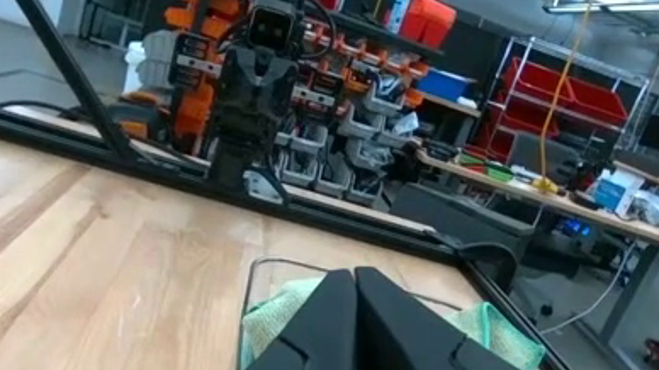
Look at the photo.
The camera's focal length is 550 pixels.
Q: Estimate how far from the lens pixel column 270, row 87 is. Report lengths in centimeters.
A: Pixel column 270, row 87 sits about 57.5 centimeters away.
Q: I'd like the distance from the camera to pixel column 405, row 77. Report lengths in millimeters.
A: The camera is 2339 millimeters from pixel column 405, row 77.
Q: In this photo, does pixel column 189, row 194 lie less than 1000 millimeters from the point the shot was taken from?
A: yes
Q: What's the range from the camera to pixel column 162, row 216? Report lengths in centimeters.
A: Pixel column 162, row 216 sits about 63.0 centimeters away.
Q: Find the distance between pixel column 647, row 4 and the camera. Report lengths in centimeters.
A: I'd estimate 486.1 centimeters.
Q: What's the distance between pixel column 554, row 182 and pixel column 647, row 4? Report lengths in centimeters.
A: 297.2 centimeters or so.
